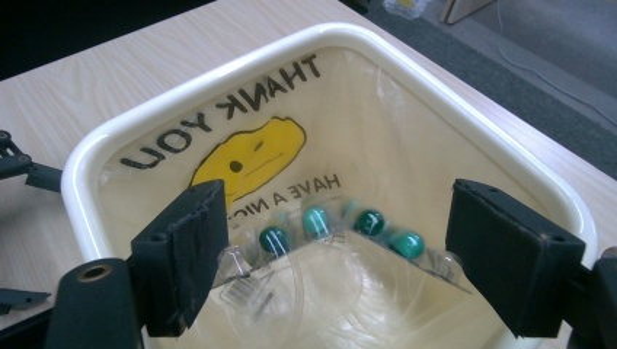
Distance of the cream bin seen at [466, 121] relative to the spot at [287, 122]?
Answer:
A string stretched from the spot at [287, 122] to the cream bin seen at [466, 121] would measure 102 millimetres.
depth check: the spot at [333, 153] beyond the cream bin seen at [466, 121]? Answer yes or no.
Answer:
Yes
Which of these two is further from the camera: the spot at [526, 319], the spot at [312, 215]?
Answer:
Of the spot at [526, 319] and the spot at [312, 215], the more remote from the camera is the spot at [312, 215].
